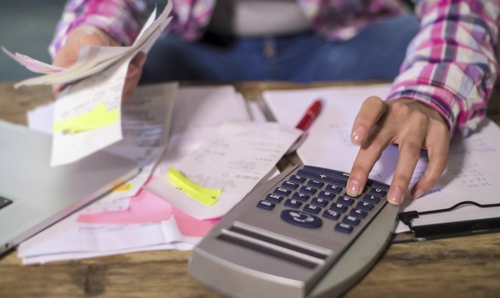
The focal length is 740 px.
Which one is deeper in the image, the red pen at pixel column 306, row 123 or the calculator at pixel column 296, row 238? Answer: The red pen
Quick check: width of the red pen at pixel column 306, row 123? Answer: 0.013 m
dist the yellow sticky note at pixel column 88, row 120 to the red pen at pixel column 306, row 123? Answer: 0.249 m
